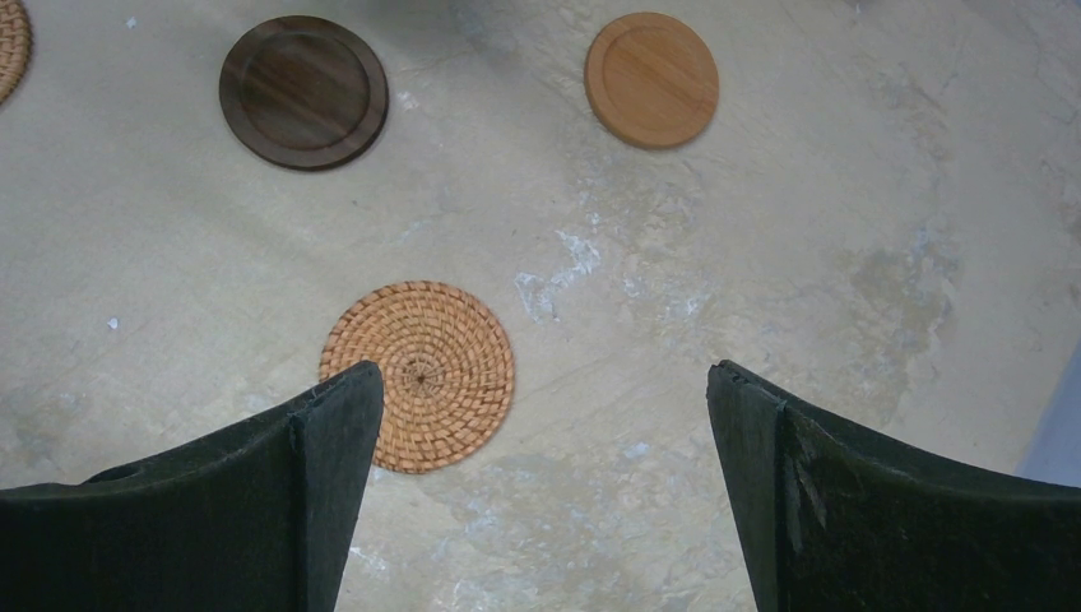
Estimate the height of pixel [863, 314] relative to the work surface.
~0.0 cm.
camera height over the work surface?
~32.6 cm.
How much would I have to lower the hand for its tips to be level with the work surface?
~17.8 cm.
